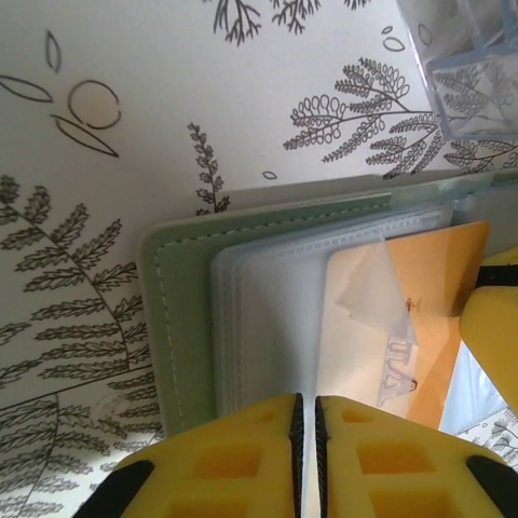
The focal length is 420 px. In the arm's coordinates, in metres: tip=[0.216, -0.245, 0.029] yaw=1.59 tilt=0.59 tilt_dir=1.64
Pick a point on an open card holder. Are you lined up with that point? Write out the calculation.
Open card holder: at (180, 324)
Going straight down, the gripper lands at: (288, 389)
Offset right in the image: about -0.021 m
Offset up in the image: about 0.022 m
Image right, in the arm's axes = (cos(yaw), sin(yaw)) = (cos(1.59), sin(1.59)) = (-0.019, 1.000)
Image up, in the arm's axes = (-sin(yaw), cos(yaw)) = (-1.000, -0.019)
Move = offset right * image right + offset up * image up = -0.021 * (-0.019, 1.000) + 0.022 * (-1.000, -0.019) = (-0.022, -0.021) m
Goal = tip + move = (0.216, -0.245) + (-0.022, -0.021) = (0.194, -0.266) m
Distance to move = sqrt((-0.022)^2 + (-0.021)^2) = 0.030 m
Lined up (within 0.02 m)? 0.030 >= 0.02, so no
